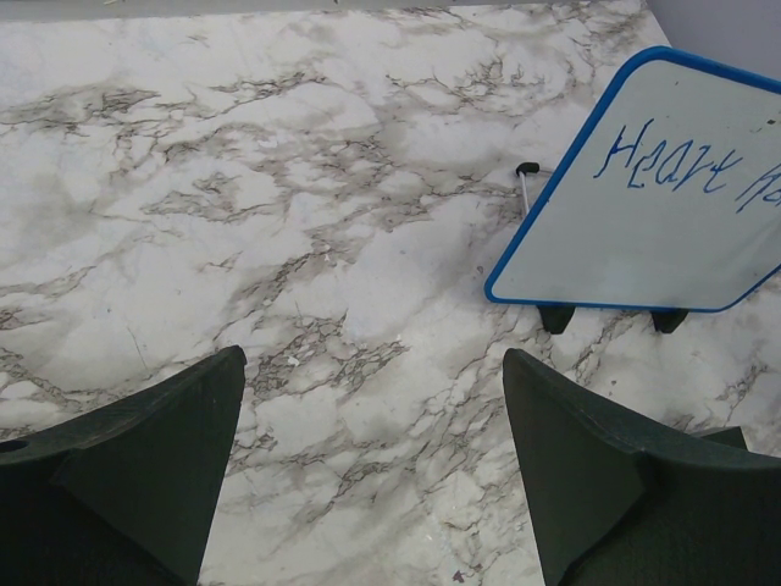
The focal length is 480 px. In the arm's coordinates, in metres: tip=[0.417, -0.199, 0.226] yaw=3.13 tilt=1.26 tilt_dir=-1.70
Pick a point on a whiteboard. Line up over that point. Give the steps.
Whiteboard: pixel (657, 213)
Going straight down, the gripper lands at: (277, 426)
Error right in the image: about 0.247 m
Error up in the image: about 0.151 m
Image right, in the arm's axes = (cos(yaw), sin(yaw)) = (cos(3.13), sin(3.13)) = (-1.000, 0.012)
Image up, in the arm's axes = (-sin(yaw), cos(yaw)) = (-0.012, -1.000)
Move = error right * image right + error up * image up = 0.247 * (-1.000, 0.012) + 0.151 * (-0.012, -1.000) = (-0.249, -0.148) m
New position = tip + move = (0.417, -0.199) + (-0.249, -0.148) = (0.168, -0.347) m
Distance to move = sqrt((-0.249)^2 + (-0.148)^2) = 0.290 m
Lined up before moving (within 0.02 m)? 0.290 >= 0.02, so no
